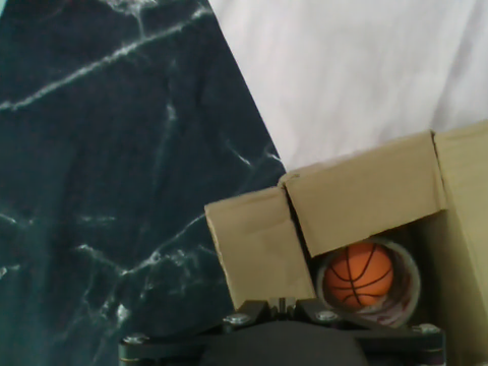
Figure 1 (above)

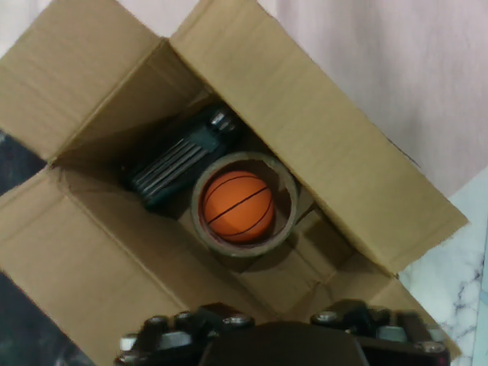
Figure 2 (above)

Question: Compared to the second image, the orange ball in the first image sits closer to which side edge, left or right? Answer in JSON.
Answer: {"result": "right"}

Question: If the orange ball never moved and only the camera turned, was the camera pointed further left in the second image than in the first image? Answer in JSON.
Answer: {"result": "no"}

